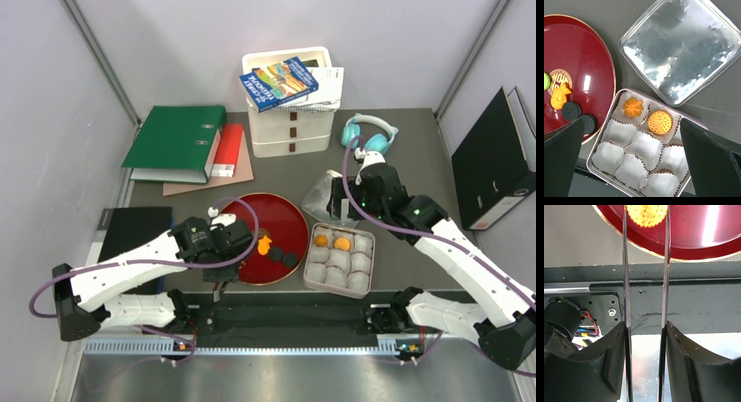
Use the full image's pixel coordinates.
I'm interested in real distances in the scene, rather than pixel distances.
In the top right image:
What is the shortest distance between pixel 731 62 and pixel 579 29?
325 mm

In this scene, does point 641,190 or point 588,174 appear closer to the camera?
point 641,190

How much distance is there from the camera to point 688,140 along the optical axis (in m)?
0.128

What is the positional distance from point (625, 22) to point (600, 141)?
25.5 cm

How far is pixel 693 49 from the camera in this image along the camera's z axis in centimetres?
31.7

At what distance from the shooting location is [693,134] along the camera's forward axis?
118 mm

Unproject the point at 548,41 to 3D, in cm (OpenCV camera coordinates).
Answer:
(-22.5, -13.6, 37.3)

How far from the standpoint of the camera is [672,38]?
0.323m

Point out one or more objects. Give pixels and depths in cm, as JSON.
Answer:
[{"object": "square silver tin", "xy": [599, 137], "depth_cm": 31.2}, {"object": "round dark-red lacquer tray", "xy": [586, 49], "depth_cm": 35.6}]

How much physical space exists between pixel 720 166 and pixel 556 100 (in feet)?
1.186

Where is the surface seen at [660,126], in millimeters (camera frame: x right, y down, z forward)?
(36, 55, 319)

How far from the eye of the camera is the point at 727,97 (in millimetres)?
312

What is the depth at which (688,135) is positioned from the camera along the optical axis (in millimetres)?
130

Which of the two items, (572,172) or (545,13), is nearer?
(572,172)

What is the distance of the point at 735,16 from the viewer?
304 mm

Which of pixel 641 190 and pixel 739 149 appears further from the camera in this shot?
pixel 641 190

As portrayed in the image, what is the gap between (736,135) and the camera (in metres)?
0.313

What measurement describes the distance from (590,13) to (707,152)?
1.224 ft
